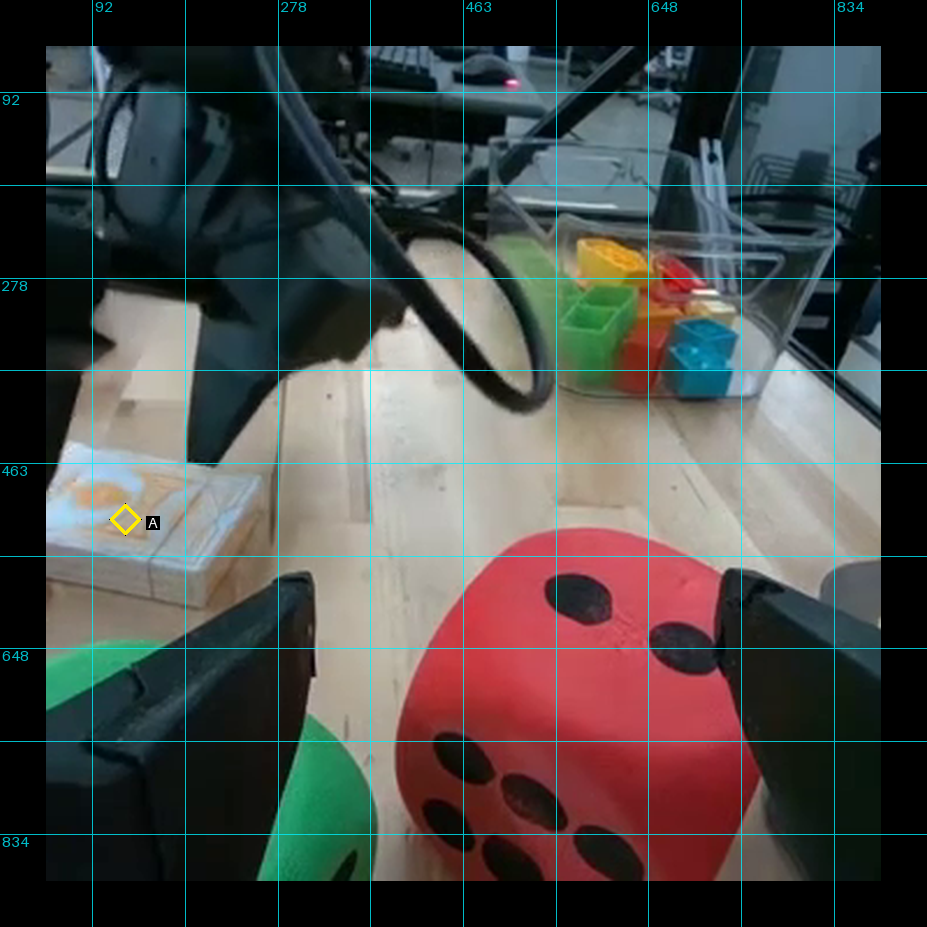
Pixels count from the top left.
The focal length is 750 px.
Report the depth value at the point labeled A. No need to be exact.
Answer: 30 centimetres
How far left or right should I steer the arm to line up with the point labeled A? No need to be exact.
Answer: left: 14 centimetres
